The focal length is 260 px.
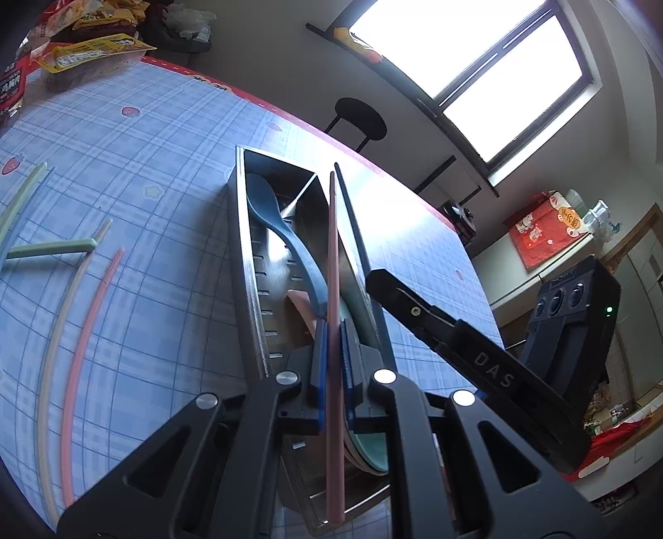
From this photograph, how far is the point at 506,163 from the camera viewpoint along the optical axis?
1.365m

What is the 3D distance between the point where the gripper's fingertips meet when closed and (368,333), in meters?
0.058

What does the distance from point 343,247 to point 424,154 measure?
51.16 inches

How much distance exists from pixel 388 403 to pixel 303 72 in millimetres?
1192

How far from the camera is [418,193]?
1451mm

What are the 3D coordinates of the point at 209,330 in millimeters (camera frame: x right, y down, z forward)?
(-77, 40, 144)

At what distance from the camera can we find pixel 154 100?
0.217 meters

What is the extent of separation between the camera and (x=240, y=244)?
151mm

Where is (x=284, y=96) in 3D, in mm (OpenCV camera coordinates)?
(-208, -755, 946)

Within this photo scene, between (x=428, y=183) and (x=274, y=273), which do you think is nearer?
(x=274, y=273)

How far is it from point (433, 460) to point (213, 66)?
50.28 inches

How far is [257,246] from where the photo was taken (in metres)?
0.206

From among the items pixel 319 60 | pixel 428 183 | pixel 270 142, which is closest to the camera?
pixel 270 142

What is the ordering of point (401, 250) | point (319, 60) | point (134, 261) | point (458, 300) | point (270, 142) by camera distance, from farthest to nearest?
point (319, 60), point (458, 300), point (401, 250), point (270, 142), point (134, 261)

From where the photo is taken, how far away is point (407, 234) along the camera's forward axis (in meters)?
0.415

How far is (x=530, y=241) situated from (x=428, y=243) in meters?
1.520

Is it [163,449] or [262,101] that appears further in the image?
[262,101]

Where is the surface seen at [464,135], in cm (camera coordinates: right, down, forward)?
(83.5, -82.0, 129.1)

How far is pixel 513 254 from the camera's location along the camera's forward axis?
1.479 metres

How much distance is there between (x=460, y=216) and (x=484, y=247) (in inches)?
35.15

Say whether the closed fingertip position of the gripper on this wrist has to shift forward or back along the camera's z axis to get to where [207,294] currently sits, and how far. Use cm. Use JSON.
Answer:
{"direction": "forward", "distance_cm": 2.6}

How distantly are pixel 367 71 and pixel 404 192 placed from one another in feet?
2.506

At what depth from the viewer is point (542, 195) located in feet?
4.358

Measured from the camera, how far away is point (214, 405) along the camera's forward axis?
2.37 inches

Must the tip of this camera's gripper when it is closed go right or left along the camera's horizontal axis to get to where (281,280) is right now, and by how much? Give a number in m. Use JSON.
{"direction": "left", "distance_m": 0.040}

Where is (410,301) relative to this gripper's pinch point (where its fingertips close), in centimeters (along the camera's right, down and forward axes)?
(4.4, -1.5, 0.6)

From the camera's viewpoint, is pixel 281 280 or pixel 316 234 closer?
pixel 281 280
